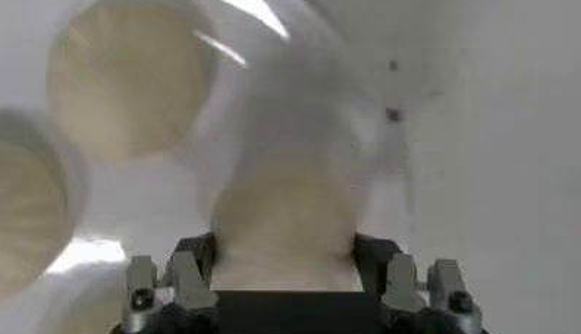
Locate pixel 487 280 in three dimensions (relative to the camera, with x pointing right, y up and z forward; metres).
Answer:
(0.140, -0.081, 0.358)

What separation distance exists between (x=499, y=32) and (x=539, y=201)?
122 mm

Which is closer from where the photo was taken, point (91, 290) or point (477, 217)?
point (91, 290)

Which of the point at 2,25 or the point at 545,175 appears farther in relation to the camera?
the point at 545,175

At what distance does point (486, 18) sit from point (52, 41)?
0.949 feet

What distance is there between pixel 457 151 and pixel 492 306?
11.5cm

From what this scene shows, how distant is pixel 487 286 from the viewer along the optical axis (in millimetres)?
358

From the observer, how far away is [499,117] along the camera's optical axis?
34.9 cm

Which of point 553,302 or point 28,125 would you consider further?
point 553,302

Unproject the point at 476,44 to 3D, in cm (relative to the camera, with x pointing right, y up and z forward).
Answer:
(13.1, 8.7, 34.3)

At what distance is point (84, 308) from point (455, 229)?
0.253 metres

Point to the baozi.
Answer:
[283, 220]

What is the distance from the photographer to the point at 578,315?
0.349 metres

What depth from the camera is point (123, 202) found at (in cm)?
28.6

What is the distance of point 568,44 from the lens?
1.098 feet

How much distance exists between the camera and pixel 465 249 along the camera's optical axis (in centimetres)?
35.5

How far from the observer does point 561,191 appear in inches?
13.58

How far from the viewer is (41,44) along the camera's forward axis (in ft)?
0.883
